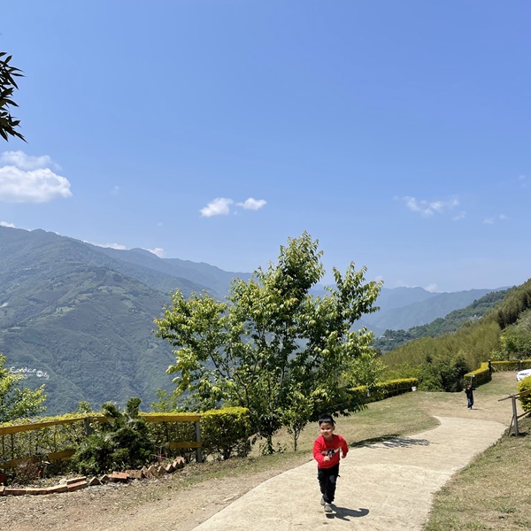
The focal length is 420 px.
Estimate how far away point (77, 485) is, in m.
7.574
